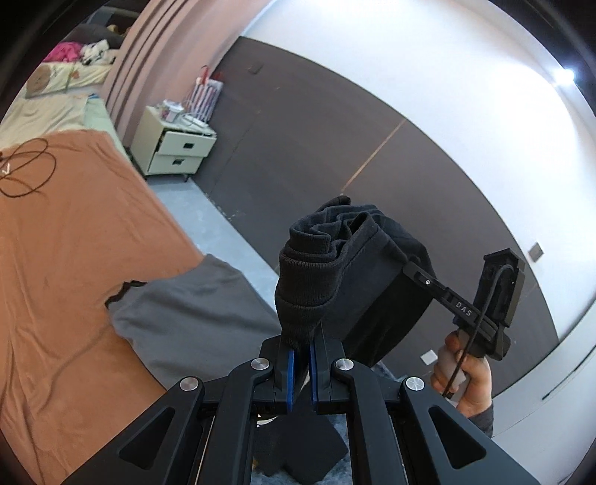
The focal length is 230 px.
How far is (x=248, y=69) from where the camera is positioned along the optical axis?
3.404 ft

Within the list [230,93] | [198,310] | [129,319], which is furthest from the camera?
[230,93]

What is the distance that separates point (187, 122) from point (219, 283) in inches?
45.83

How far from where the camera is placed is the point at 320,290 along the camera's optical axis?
8.9cm

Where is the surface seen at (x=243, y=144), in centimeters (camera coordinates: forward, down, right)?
(119.4, -66.8, -32.9)

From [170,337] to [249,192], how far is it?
43.62 inches

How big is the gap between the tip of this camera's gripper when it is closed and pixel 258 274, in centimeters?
114.9

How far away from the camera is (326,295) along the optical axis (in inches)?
3.58

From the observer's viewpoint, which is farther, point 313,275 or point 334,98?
point 334,98

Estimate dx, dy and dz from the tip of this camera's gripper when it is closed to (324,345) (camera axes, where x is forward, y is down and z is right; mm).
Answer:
(-41, 1, 10)

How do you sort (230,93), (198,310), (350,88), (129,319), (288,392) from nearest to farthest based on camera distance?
(288,392), (129,319), (198,310), (350,88), (230,93)

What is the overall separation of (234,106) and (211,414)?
1514 millimetres

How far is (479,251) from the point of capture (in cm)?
86.4

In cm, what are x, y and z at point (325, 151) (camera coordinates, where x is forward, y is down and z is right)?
(104.2, -53.4, 12.7)

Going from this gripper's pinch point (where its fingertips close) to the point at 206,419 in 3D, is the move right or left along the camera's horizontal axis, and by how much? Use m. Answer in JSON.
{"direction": "left", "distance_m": 0.031}

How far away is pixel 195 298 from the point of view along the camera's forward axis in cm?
35.3

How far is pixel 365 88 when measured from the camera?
0.866 m

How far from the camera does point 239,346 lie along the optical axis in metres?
0.345

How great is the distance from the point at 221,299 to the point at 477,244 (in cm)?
111.5

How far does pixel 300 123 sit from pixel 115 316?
1154 millimetres

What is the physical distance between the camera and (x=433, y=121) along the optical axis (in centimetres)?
79.3

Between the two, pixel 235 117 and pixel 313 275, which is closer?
pixel 313 275

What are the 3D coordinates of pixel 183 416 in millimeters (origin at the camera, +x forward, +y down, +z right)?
(49, 46, -34)

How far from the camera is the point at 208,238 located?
1191 millimetres

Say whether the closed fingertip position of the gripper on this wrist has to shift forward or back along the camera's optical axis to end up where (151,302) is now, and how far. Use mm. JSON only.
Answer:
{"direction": "forward", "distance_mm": 161}

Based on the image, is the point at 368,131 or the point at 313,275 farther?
the point at 368,131

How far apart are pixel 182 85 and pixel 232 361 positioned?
5.024 ft
